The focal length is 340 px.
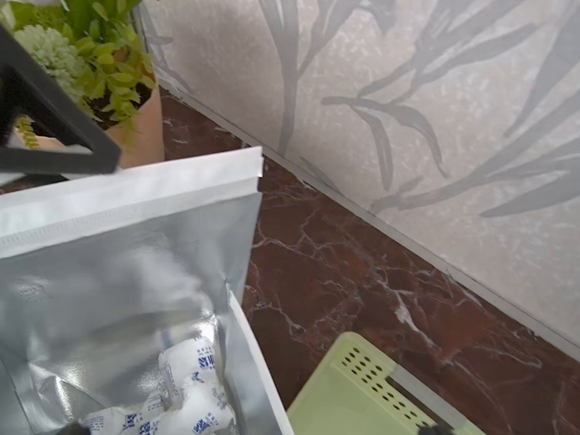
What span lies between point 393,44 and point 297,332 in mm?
371

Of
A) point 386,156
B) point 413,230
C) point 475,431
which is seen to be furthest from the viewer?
point 413,230

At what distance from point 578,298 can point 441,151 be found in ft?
0.862

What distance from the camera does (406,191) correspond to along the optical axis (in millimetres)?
570

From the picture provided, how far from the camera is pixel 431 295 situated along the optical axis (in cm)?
53.5

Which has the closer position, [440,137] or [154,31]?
[440,137]

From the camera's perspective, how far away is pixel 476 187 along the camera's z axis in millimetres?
502

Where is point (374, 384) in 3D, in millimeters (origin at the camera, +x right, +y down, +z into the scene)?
(101, 190, 416)

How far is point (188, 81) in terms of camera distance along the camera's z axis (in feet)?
2.417

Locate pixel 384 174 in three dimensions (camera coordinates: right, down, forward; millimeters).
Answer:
(147, -62, 576)

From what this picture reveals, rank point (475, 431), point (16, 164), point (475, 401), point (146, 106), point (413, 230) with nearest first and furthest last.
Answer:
point (16, 164)
point (475, 431)
point (146, 106)
point (475, 401)
point (413, 230)

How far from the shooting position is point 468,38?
16.22 inches

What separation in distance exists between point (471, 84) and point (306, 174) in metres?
0.295

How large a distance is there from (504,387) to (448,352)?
75 mm

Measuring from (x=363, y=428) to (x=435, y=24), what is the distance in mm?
449

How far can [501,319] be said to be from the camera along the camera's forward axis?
1.731ft

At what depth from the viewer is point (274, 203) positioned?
0.598m

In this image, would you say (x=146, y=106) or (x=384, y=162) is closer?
(x=146, y=106)

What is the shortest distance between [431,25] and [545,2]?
0.332ft

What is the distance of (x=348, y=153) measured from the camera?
1.959ft

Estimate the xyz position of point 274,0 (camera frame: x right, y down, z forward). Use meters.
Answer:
(-0.027, -0.291, 0.518)

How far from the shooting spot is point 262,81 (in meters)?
0.617

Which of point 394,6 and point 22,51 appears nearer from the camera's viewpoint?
point 22,51
